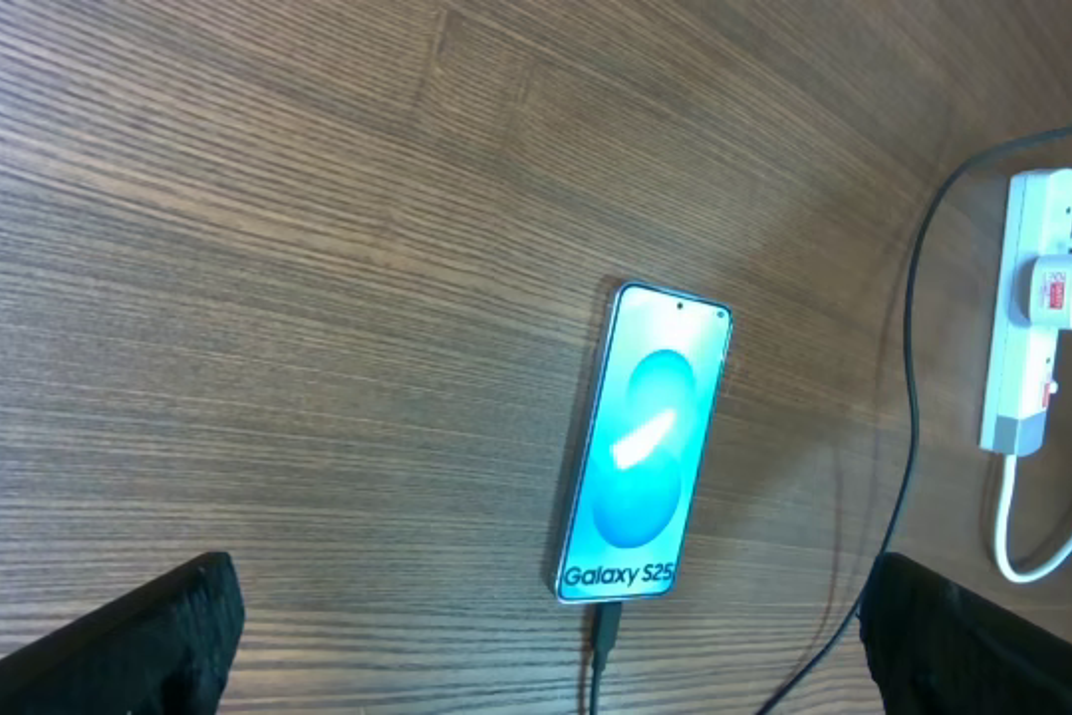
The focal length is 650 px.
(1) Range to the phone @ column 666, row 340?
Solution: Approx. 29.1 cm
